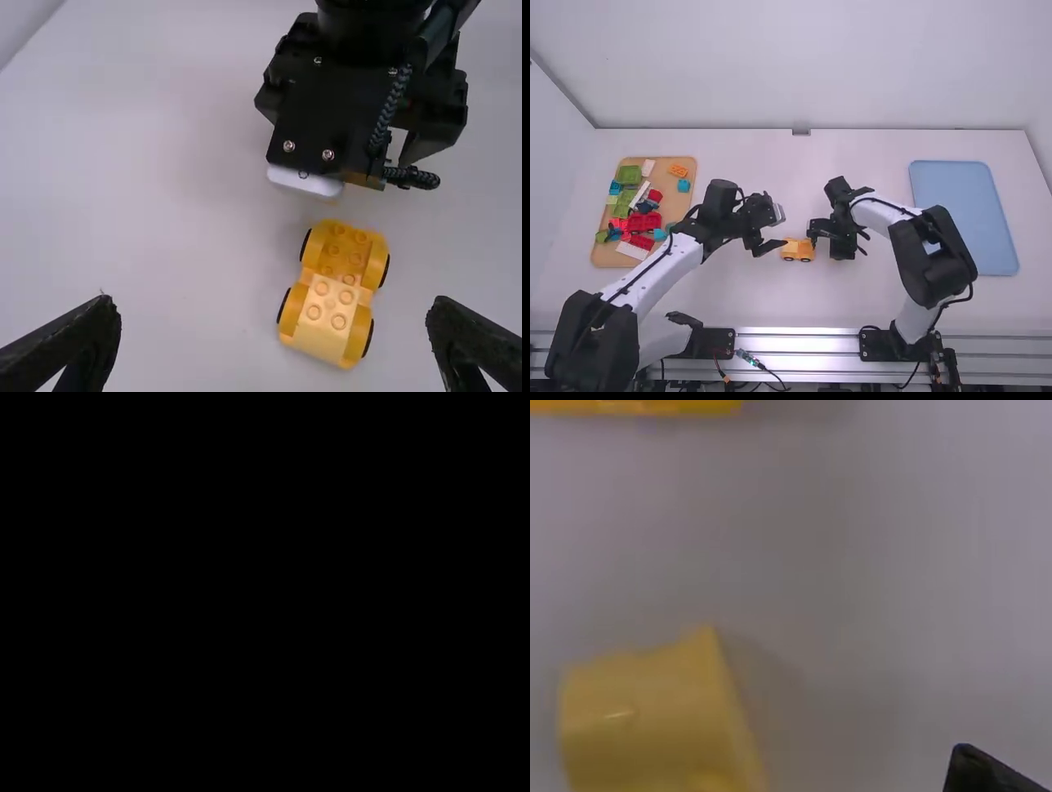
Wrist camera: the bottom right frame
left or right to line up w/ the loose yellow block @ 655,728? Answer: left
